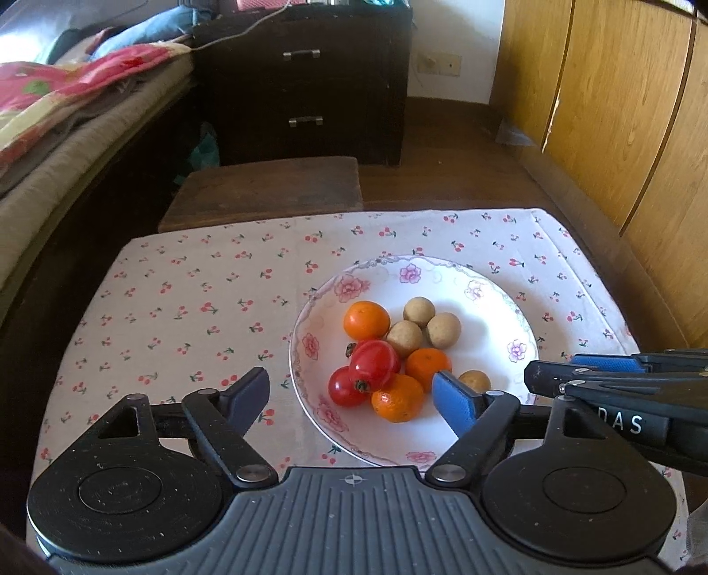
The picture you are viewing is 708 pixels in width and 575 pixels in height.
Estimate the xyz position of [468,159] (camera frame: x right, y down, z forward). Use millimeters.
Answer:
(403, -491, 1036)

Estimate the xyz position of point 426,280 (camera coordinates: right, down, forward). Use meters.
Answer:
(0.067, -0.017, 0.295)

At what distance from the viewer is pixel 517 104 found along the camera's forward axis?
0.941 meters

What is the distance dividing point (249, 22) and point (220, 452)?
2.990 feet

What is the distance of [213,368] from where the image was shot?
0.257 meters

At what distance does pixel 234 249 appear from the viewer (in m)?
0.360

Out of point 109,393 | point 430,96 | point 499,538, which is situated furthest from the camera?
point 430,96

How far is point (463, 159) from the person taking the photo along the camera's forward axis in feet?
3.361

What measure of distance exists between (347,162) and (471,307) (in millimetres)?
321

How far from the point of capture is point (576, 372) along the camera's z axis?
5.29 inches

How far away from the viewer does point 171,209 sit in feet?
1.363

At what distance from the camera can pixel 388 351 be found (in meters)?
0.209

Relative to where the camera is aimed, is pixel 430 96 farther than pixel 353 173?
Yes

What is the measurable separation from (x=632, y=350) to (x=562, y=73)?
35.02 inches

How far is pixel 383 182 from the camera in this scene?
0.908 meters

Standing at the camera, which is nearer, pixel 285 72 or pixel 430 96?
pixel 285 72

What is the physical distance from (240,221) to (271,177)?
0.105 m

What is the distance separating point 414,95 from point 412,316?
1.219 meters

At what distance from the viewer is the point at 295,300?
12.20 inches

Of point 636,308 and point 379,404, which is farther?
point 636,308

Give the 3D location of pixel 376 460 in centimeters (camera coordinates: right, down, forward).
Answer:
(1.4, 9.6, 18.1)

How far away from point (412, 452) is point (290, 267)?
0.220 m

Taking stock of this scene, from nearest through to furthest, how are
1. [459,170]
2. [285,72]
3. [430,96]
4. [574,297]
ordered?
[574,297] < [285,72] < [459,170] < [430,96]
